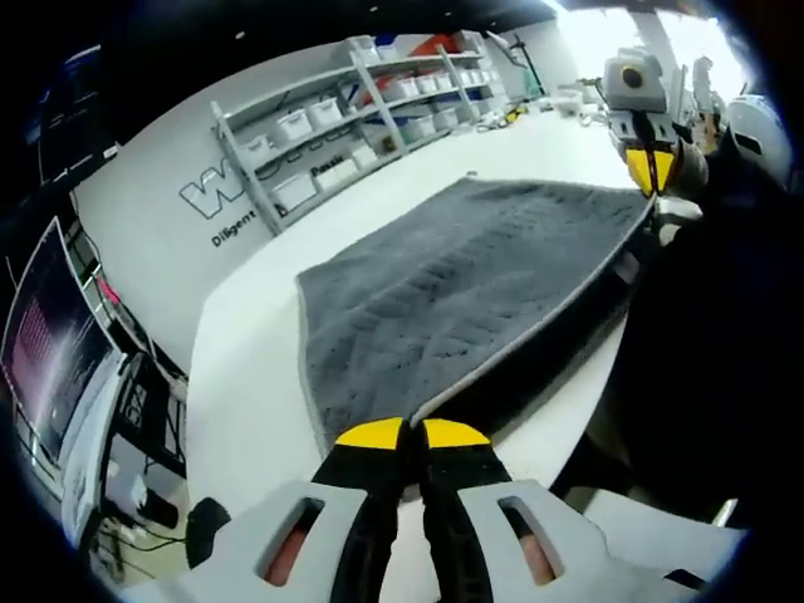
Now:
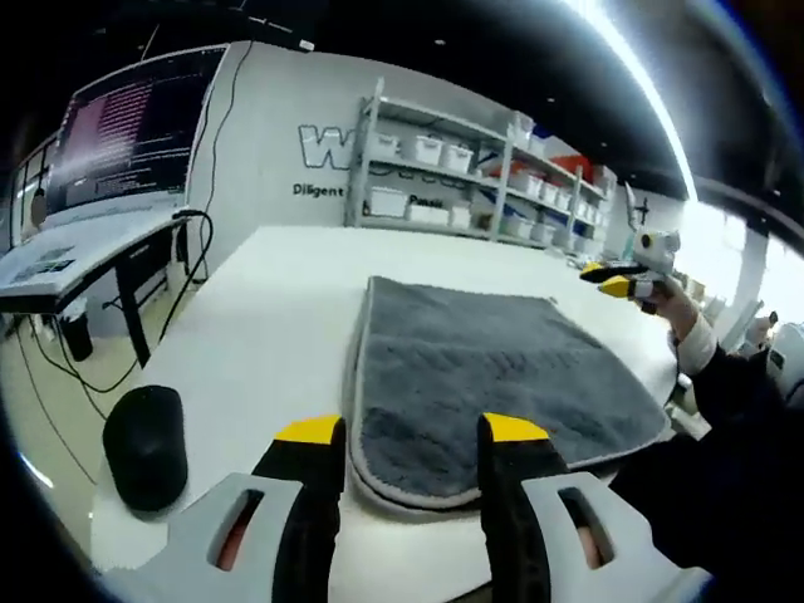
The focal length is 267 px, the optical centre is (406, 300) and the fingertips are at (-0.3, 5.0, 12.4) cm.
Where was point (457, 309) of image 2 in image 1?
[379, 251]
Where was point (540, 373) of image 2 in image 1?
[477, 264]
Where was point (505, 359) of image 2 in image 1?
[432, 276]
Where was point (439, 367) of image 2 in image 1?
[370, 328]
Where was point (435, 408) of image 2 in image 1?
[378, 375]
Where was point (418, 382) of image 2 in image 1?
[357, 357]
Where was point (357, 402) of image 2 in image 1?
[314, 411]
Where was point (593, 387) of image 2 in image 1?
[541, 240]
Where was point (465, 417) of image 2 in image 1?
[409, 367]
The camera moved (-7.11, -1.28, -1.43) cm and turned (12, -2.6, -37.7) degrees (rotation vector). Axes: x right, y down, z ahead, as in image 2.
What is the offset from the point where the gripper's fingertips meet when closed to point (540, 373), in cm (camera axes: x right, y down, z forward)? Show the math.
In image 1: (477, 264)
Lens distortion: too large to triangulate
Depth ~ 23.5 cm
Right of the camera ~ 13.3 cm
Down from the camera ~ 7.3 cm
From the fingertips = (right, down, depth) - fingertips = (13.3, 7.3, 23.5) - (-0.3, 5.0, 12.4) = (13.6, 2.3, 11.1) cm
Between the fingers? no
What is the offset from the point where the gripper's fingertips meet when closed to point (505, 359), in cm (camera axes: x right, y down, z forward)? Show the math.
In image 1: (432, 276)
Lens distortion: too large to triangulate
Depth ~ 24.9 cm
Right of the camera ~ 9.9 cm
Down from the camera ~ 5.9 cm
From the fingertips = (right, down, depth) - fingertips = (9.9, 5.9, 24.9) - (-0.3, 5.0, 12.4) = (10.2, 0.9, 12.5) cm
Between the fingers? no
